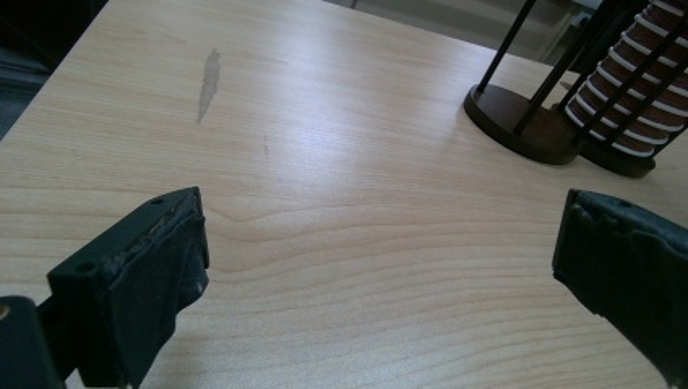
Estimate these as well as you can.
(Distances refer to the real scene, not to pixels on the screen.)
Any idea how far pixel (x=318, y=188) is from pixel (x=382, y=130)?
8.4 cm.
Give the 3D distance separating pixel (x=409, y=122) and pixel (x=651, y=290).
20.8 cm.
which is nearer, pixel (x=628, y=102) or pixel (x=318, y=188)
Pixel (x=318, y=188).
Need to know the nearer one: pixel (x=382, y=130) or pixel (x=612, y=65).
Pixel (x=382, y=130).
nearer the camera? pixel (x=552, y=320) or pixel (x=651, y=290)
Pixel (x=651, y=290).
